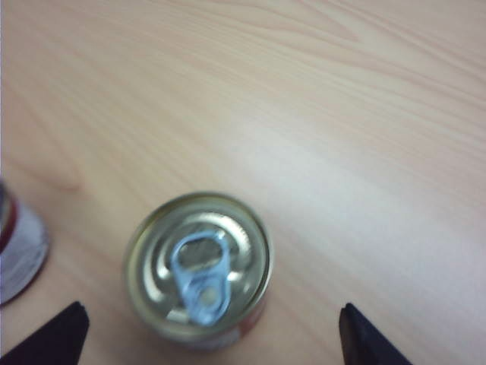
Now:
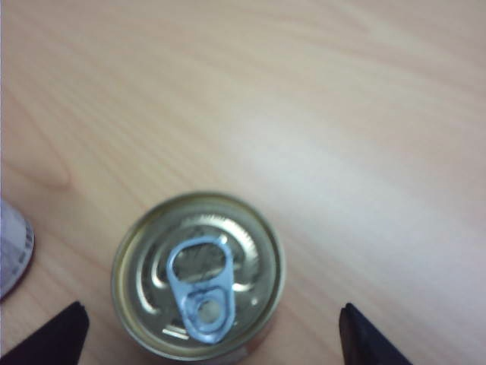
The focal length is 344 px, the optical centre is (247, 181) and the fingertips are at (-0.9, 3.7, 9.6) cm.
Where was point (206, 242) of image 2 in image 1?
[206, 237]
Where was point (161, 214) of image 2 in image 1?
[165, 212]
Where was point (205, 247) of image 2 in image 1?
[205, 241]
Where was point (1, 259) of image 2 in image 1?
[19, 257]
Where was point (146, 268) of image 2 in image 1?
[153, 260]
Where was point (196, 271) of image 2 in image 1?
[197, 262]
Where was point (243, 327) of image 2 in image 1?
[236, 310]
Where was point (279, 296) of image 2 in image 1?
[267, 283]
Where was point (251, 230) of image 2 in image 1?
[245, 225]
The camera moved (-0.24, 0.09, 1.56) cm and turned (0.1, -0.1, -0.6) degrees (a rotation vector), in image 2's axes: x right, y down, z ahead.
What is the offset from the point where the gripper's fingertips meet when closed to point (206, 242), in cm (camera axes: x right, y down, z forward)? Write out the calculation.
Match in image 1: (206, 237)
Lens distortion: small
With the camera's turn undone = (206, 237) rotated by (-0.1, 0.1, 0.6) degrees = (206, 237)
Disparity in y = 237 - 242 = -5 px, too small to triangulate
Depth by eye ≈ 11.9 cm
Right of the camera = (x - centre x) × depth / focal length = (206 - 247) × 11.9 / 344 = -1.4 cm
Down from the camera = (y - centre y) × depth / focal length = (242 - 181) × 11.9 / 344 = 2.1 cm
From the fingertips = (right, down, depth) - fingertips = (-1.4, 2.1, 11.9) - (-0.9, 3.7, 9.6) = (-0.5, -1.6, 2.3) cm
Is that point where the fingertips would close? no
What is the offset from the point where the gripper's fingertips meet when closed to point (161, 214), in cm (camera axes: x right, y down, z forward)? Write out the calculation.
Match in image 1: (165, 212)
Lens distortion: small
With the camera's turn undone = (165, 212) rotated by (-0.1, 0.1, 0.6) degrees = (165, 212)
Disparity in x = 165 - 161 = 4 px, too small to triangulate
Depth by eye ≈ 12.6 cm
Right of the camera = (x - centre x) × depth / focal length = (161 - 247) × 12.6 / 344 = -3.1 cm
Down from the camera = (y - centre y) × depth / focal length = (214 - 181) × 12.6 / 344 = 1.2 cm
From the fingertips = (right, down, depth) - fingertips = (-3.1, 1.2, 12.6) - (-0.9, 3.7, 9.6) = (-2.2, -2.5, 3.0) cm
Is that point where the fingertips would close? no
